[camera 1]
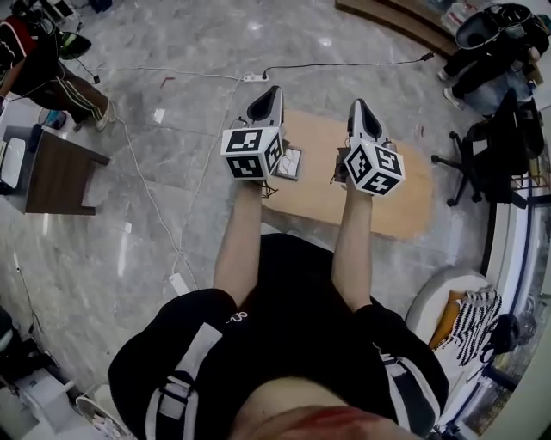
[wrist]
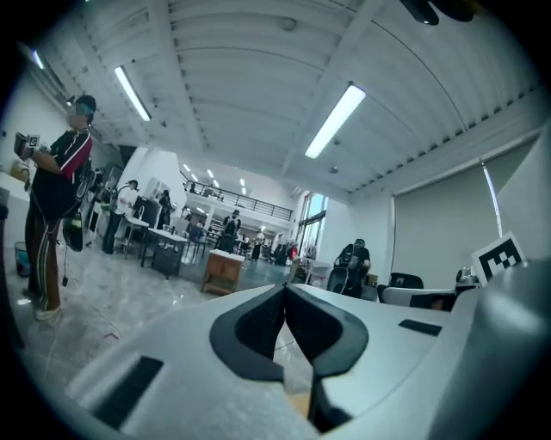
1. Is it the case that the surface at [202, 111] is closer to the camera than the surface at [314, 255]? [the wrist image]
yes
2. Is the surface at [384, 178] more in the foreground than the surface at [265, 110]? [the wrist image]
no
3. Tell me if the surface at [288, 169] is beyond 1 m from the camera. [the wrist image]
yes
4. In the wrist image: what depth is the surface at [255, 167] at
2.66 m
